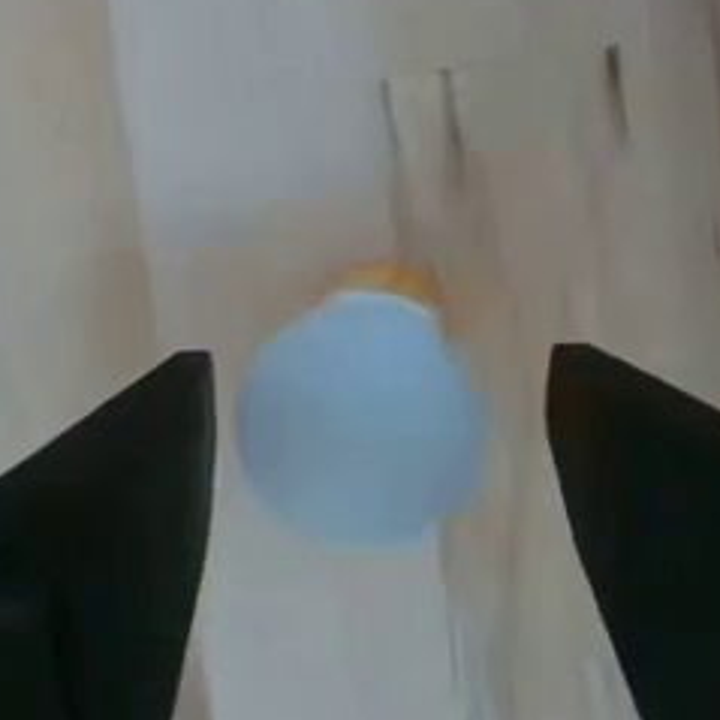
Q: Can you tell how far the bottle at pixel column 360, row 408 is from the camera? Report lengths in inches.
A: Approximately 4.2 inches
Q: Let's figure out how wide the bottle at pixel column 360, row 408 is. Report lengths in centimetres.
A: Approximately 2.6 centimetres
